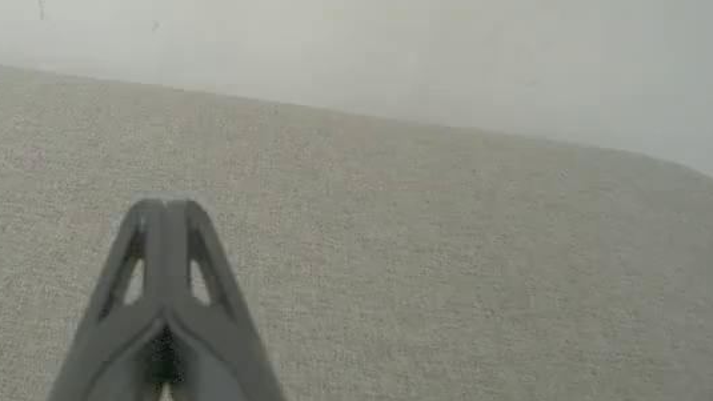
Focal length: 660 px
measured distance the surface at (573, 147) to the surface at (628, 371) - 8 inches.
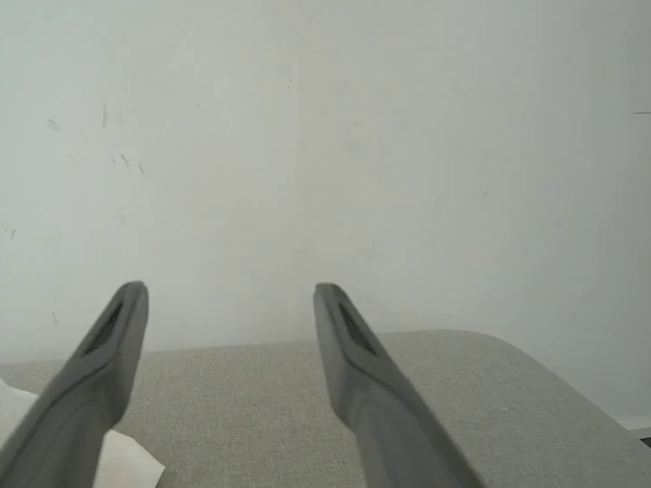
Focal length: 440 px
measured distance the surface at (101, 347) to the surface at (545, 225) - 26 inches.
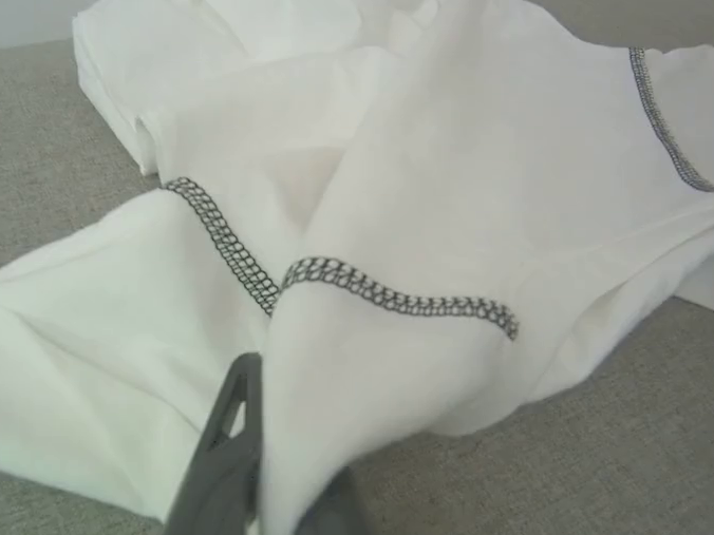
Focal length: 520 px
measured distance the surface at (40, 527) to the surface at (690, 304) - 9 inches.
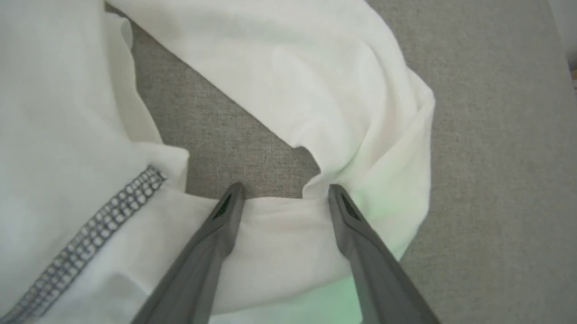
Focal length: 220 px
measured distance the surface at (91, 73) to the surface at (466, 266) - 8 inches.
